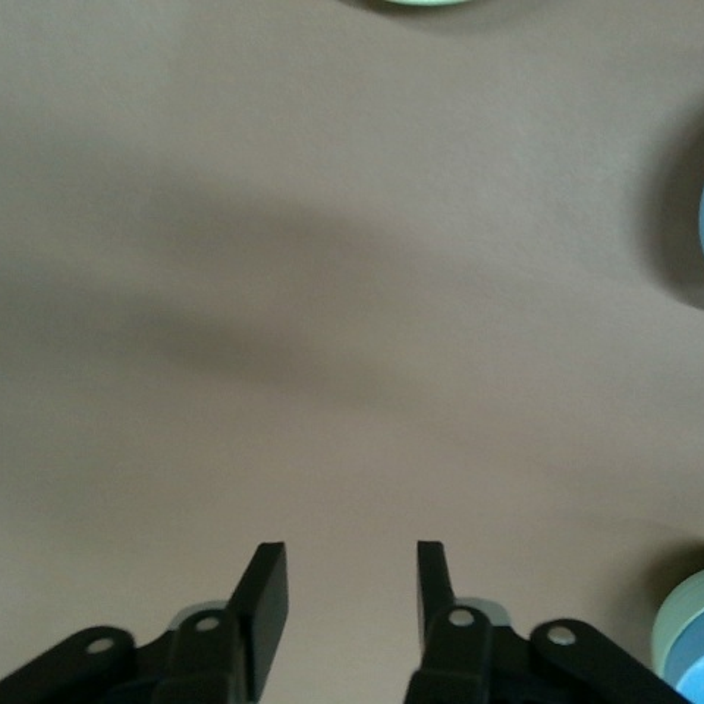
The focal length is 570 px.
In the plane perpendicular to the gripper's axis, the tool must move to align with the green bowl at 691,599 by 21.8 centimeters to the right and 12.2 centimeters down.
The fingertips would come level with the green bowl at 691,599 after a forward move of 21.2 centimeters.
